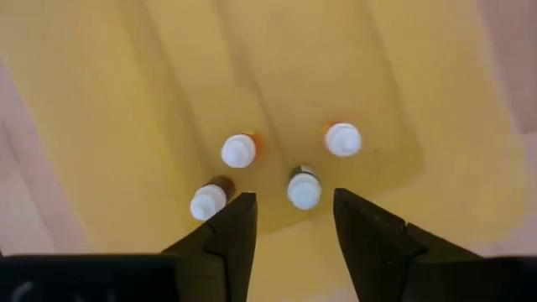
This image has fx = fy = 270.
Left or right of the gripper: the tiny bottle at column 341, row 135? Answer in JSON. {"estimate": "right"}
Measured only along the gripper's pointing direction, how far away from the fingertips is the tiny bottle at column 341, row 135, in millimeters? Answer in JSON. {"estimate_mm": 30}
